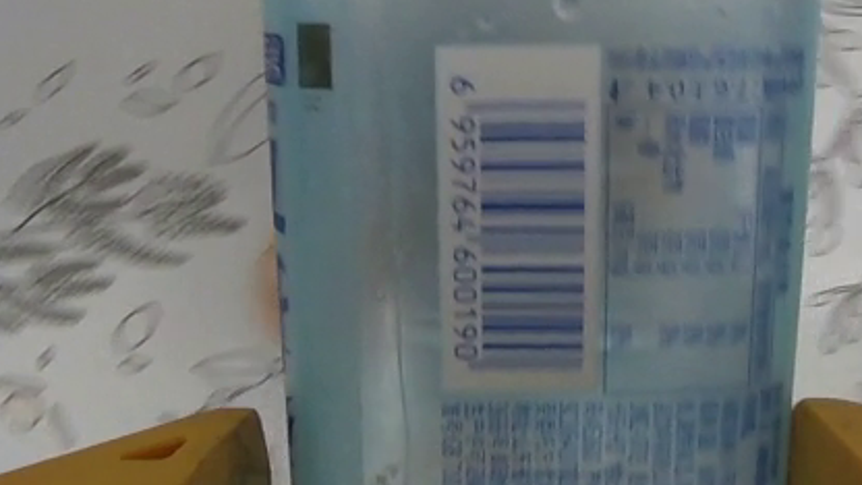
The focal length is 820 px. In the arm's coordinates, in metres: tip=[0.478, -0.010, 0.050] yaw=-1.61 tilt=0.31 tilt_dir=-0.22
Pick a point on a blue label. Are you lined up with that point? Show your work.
Blue label: pixel (541, 266)
Going straight down, the gripper lands at: (525, 445)
Offset right in the picture ~ 0.001 m
Offset up in the picture ~ 0.025 m
Picture right, in the arm's axes = (cos(yaw), sin(yaw)) = (cos(-1.61), sin(-1.61)) = (-0.039, -0.999)
Picture up, in the arm's axes = (-sin(yaw), cos(yaw)) = (0.999, -0.039)
Move = offset right * picture right + offset up * picture up = 0.001 * (-0.039, -0.999) + 0.025 * (0.999, -0.039) = (0.025, -0.002) m
Goal = tip + move = (0.478, -0.010) + (0.025, -0.002) = (0.503, -0.012) m
Length of the move = sqrt(0.025**2 + (-0.002)**2) = 0.025 m
Lined up (within 0.02 m)? 0.025 >= 0.02, so no
